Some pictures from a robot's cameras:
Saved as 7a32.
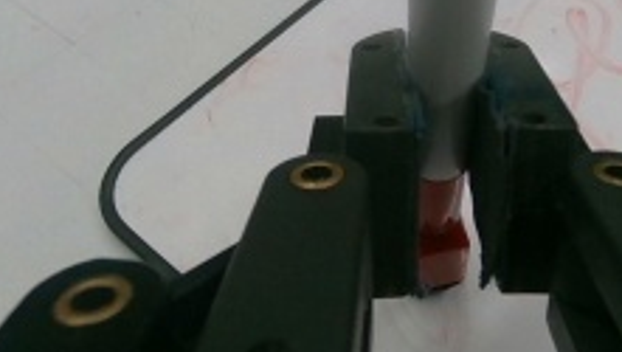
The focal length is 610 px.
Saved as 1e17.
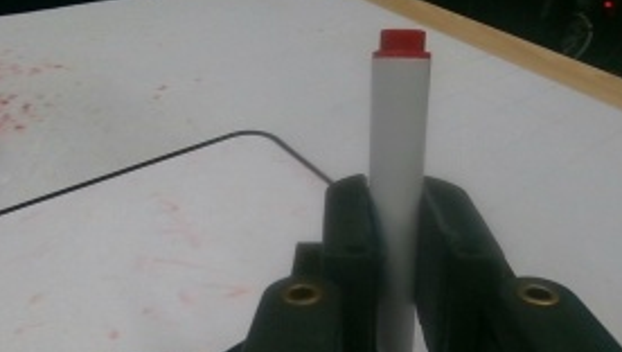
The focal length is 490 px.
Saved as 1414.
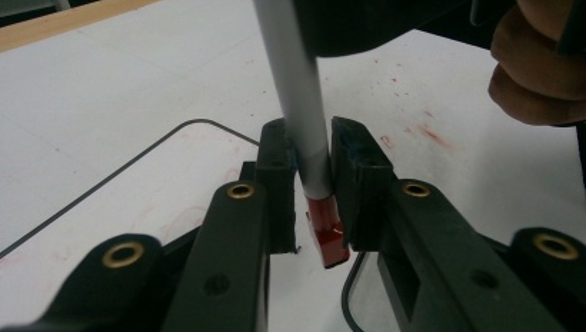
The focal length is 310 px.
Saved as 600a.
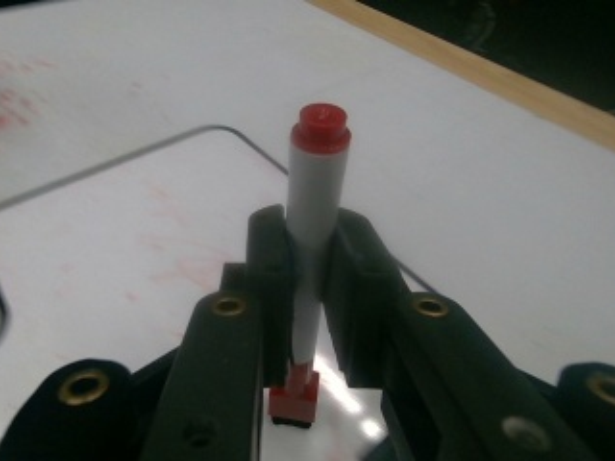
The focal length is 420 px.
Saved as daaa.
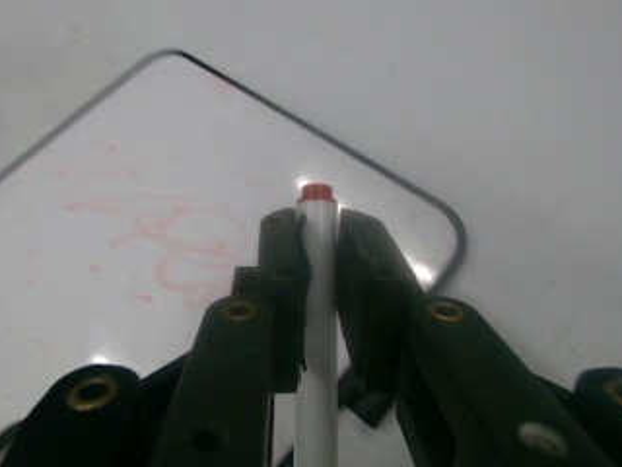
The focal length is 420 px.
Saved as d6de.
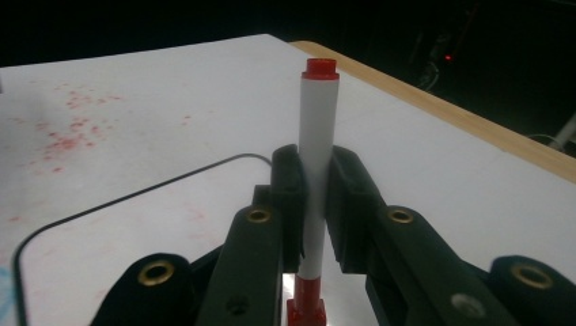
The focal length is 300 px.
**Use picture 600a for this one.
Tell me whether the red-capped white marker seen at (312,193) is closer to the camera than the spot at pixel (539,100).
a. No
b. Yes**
b

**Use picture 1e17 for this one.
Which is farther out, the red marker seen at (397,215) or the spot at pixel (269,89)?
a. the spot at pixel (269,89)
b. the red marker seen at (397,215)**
a

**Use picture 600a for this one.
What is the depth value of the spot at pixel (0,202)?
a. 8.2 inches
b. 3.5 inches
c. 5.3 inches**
a

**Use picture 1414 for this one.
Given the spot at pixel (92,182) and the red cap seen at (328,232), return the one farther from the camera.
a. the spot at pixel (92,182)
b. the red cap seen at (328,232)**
a

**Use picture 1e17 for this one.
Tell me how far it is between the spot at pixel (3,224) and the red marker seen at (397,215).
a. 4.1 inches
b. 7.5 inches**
b

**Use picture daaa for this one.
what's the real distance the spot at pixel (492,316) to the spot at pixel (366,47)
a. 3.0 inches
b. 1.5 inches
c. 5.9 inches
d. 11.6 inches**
c

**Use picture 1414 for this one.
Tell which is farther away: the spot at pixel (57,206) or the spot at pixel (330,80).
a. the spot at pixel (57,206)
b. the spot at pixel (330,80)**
b

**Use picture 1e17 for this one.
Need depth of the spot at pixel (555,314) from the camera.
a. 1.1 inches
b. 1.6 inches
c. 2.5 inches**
c

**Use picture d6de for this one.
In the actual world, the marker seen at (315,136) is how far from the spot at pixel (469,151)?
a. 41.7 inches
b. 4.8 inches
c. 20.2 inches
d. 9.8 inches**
d

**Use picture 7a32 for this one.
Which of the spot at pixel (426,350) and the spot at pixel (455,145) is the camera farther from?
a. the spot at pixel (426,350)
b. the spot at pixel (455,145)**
a

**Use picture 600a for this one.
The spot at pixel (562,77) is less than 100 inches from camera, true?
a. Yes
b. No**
a

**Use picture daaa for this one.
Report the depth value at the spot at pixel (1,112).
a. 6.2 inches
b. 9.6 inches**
b

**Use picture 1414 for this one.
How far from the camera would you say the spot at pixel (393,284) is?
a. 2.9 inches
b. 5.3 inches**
a

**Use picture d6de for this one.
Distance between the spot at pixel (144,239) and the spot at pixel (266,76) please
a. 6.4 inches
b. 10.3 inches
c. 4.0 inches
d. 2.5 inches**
b

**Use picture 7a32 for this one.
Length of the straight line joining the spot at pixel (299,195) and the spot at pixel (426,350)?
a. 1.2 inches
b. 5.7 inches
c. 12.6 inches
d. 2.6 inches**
d

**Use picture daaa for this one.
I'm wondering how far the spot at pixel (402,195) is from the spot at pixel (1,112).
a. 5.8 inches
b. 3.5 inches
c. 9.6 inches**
c

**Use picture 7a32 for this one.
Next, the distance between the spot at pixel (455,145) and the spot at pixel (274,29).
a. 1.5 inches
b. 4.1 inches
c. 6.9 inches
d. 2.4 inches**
b

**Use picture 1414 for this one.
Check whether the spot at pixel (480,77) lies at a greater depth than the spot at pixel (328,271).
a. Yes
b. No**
a

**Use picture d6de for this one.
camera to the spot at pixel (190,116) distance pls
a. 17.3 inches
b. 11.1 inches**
b

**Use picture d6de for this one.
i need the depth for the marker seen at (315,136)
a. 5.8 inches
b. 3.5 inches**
b

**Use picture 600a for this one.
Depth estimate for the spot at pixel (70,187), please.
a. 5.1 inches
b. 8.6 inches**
b

